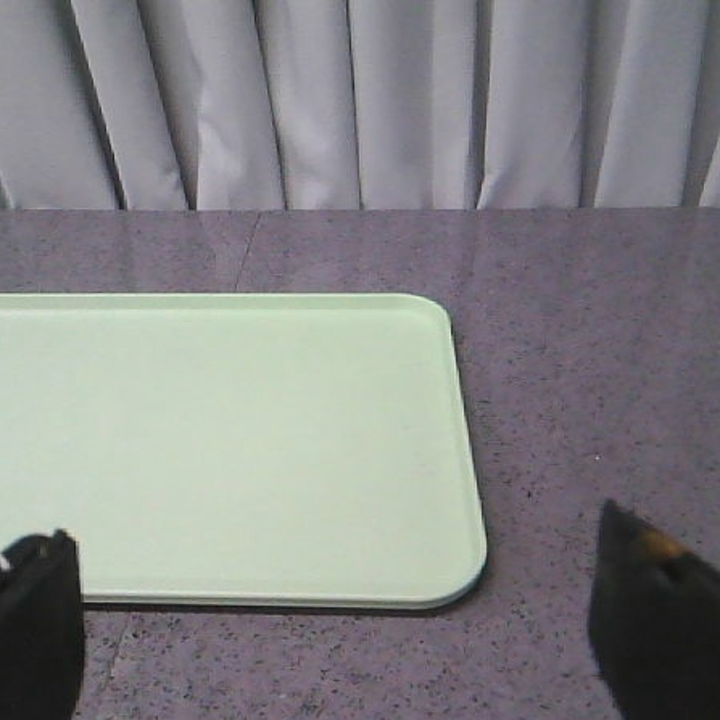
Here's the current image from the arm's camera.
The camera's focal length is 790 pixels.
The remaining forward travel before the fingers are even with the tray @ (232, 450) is 295 millimetres.
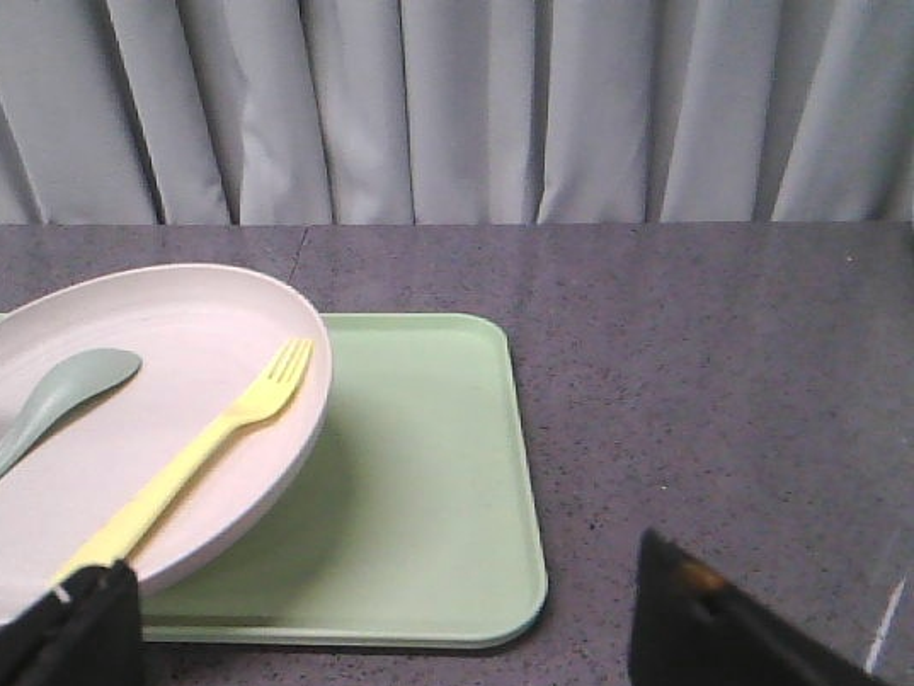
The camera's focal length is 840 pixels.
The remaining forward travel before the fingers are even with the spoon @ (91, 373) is 318 millimetres.
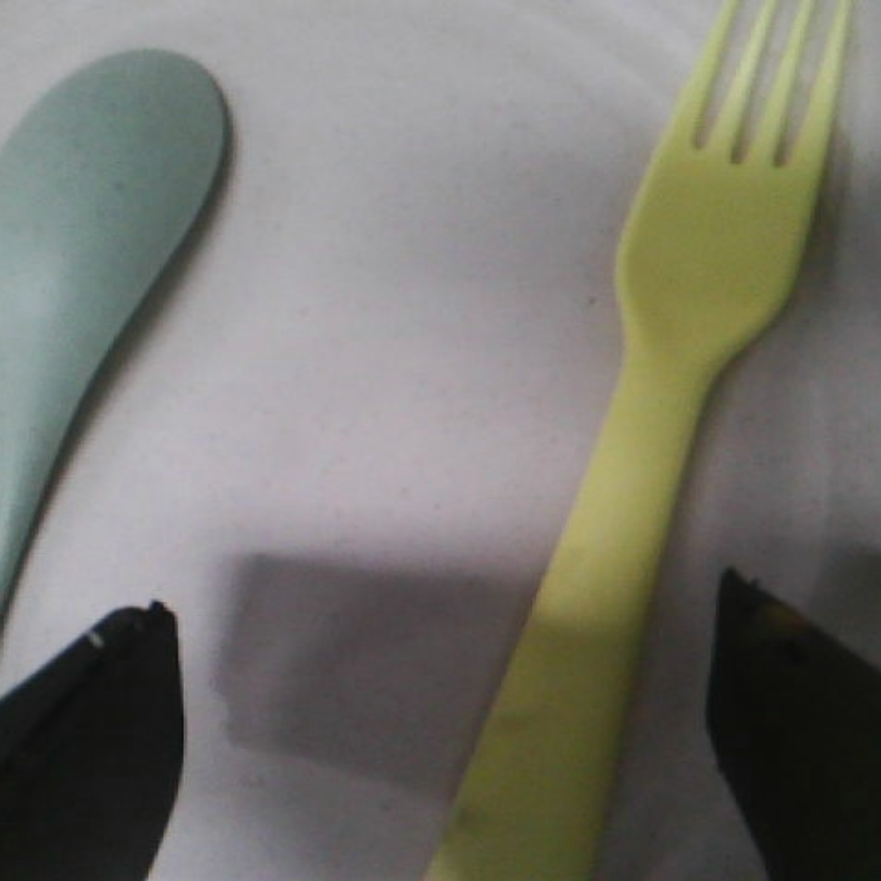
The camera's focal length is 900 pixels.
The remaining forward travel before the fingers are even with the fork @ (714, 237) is 37 millimetres.
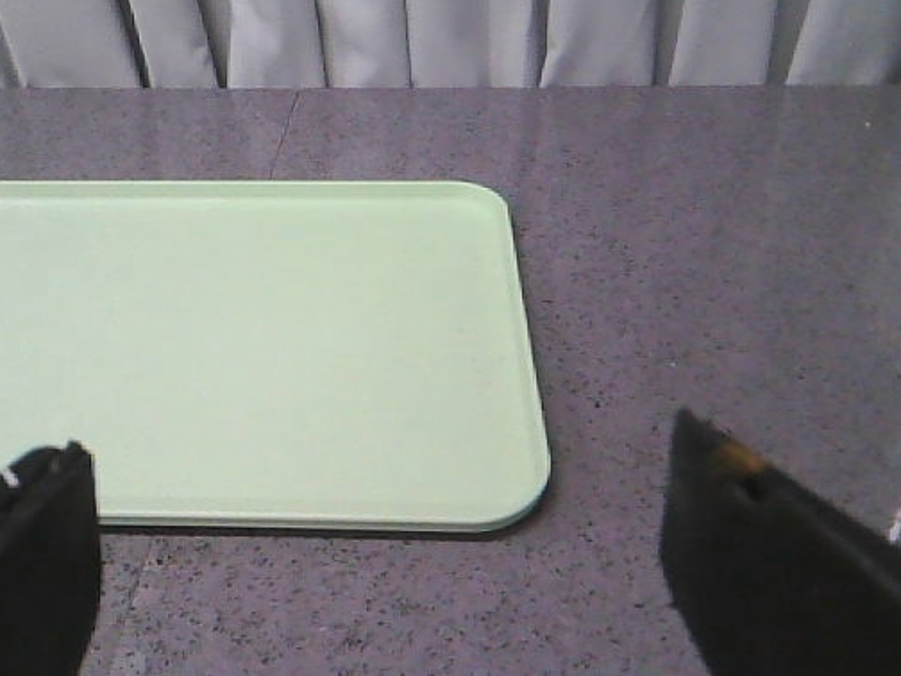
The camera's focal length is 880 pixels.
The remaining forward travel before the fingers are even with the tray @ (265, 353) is 297 millimetres.
